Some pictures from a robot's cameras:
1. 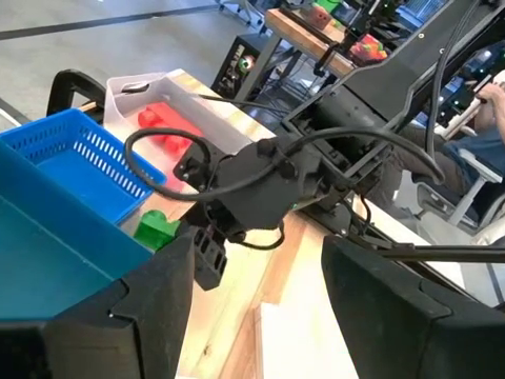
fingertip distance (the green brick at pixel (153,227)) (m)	0.31
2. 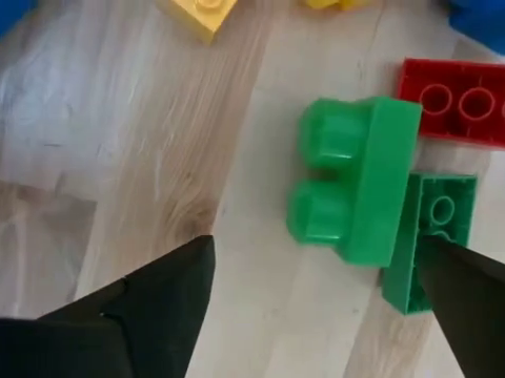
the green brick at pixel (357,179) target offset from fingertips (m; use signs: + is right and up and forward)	+0.01, +0.02, +0.02
